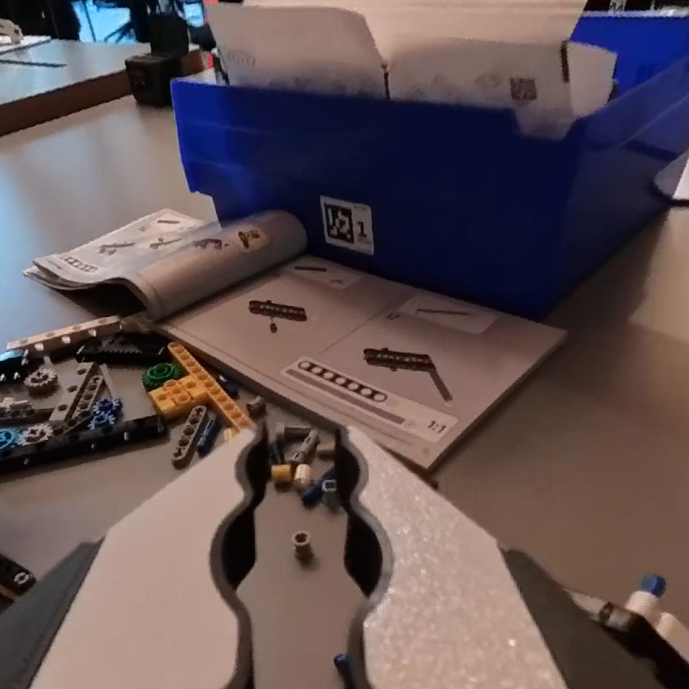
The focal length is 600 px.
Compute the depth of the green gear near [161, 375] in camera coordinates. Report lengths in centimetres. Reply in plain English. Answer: That's 31.3 centimeters.
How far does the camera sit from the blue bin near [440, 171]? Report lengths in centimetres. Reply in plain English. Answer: 33.7 centimeters, roughly.
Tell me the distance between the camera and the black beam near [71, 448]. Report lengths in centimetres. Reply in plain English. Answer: 27.0 centimeters, roughly.
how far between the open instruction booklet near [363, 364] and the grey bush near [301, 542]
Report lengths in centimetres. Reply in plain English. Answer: It comes to 12.3 centimeters.
